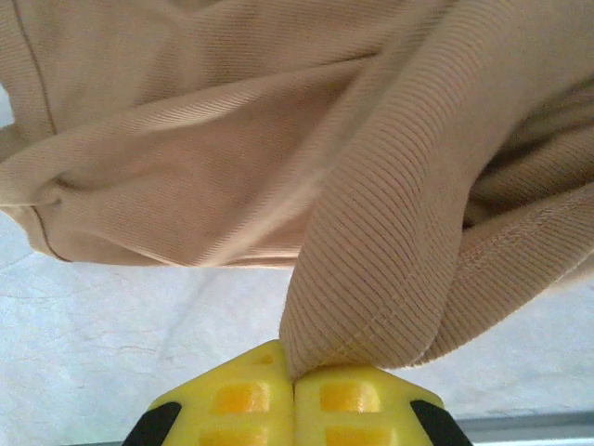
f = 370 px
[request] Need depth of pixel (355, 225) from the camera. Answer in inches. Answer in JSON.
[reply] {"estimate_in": 3.6}
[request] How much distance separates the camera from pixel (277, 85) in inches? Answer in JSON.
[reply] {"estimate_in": 6.5}
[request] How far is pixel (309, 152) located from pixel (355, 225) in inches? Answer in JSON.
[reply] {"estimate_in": 3.2}
